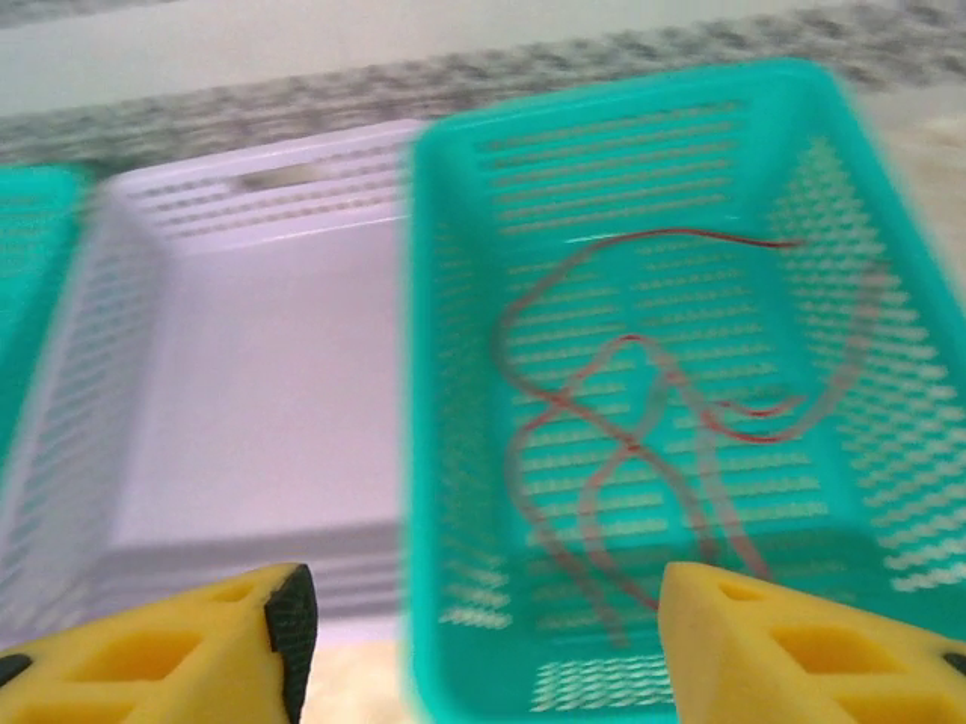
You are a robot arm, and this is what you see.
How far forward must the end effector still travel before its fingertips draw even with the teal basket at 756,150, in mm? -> about 343 millimetres
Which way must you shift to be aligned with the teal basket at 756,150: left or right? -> right
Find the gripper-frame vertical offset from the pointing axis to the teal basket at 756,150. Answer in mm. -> up by 33 millimetres
